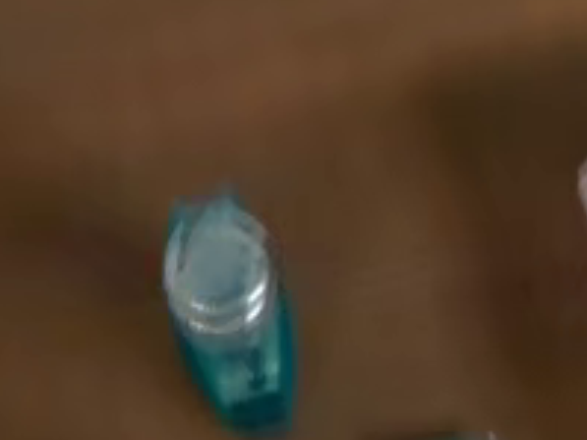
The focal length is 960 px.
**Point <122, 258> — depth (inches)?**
17.7 inches

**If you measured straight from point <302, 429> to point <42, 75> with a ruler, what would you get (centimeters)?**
21.6 centimeters

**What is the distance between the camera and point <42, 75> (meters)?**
0.480 meters

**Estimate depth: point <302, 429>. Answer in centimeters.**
43.2 centimeters

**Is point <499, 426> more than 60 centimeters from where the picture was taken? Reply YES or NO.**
NO

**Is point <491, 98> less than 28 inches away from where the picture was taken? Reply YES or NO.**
YES

